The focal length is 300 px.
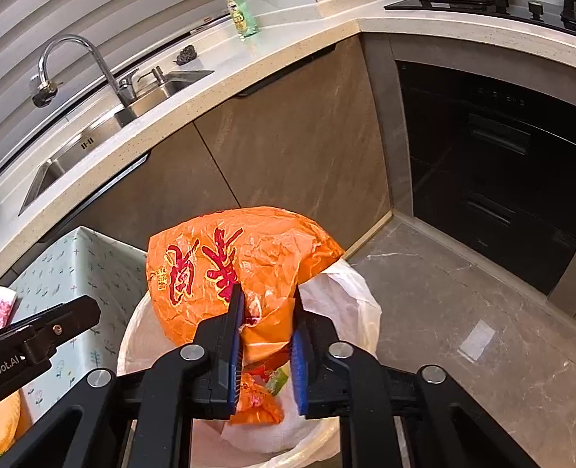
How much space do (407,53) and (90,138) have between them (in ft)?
3.214

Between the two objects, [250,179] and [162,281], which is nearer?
[162,281]

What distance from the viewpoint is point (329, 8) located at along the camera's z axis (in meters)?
0.705

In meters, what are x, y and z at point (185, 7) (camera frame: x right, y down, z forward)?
(-0.373, -0.860, 0.876)

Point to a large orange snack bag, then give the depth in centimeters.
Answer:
[232,267], 12.5 centimeters

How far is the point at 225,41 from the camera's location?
97.7 centimetres

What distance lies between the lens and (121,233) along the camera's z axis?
0.569 meters

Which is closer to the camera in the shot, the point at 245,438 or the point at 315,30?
the point at 245,438

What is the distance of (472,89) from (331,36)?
356 millimetres

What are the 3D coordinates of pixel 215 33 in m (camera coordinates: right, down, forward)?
(-0.263, -0.763, 0.956)

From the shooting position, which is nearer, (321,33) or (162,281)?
(162,281)

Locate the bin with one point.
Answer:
(352, 286)

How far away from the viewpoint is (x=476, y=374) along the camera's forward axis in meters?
0.700

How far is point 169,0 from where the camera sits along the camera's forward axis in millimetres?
824

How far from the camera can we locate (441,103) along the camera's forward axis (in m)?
0.648

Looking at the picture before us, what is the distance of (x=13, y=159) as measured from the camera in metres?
0.747

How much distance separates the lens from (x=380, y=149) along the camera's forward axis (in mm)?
934

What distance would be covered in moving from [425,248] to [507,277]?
0.335 meters

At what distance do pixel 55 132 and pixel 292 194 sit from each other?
0.844 m
